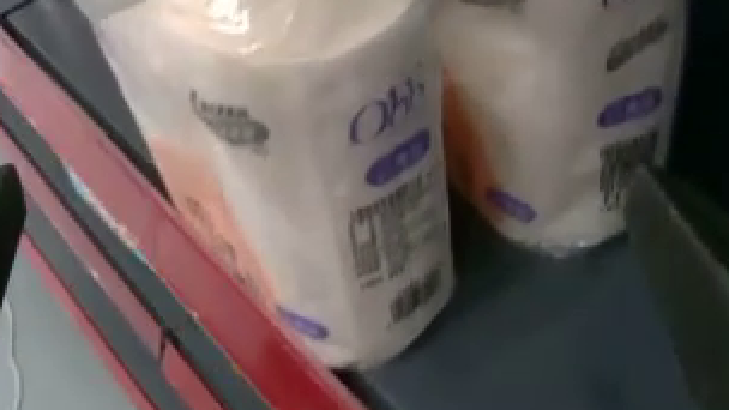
For the point at column 212, row 123 and the point at column 25, row 382, whose distance to the camera is larger?
A. the point at column 25, row 382
B. the point at column 212, row 123
Answer:
A
what is distance of the point at column 550, row 46 to the camera
A. 0.269 m
B. 0.129 m
Answer:
A
What's the distance from my viewpoint to the point at column 41, row 370?
A. 1.403 m
B. 0.753 m
Answer:
A
what is distance of the point at column 528, row 116 to the camera
A. 0.295 m
B. 0.478 m
Answer:
A
For this image, determine the depth of the point at column 418, row 368.
A. 0.138 m
B. 0.091 m
C. 0.209 m
D. 0.318 m
Answer:
D
What's the distance from my viewpoint to the point at column 588, row 97?
A. 0.287 m
B. 0.537 m
Answer:
A
Estimate the true distance between the point at column 25, row 382 and the point at column 588, row 97.
A. 2.948 m
B. 1.372 m
Answer:
B
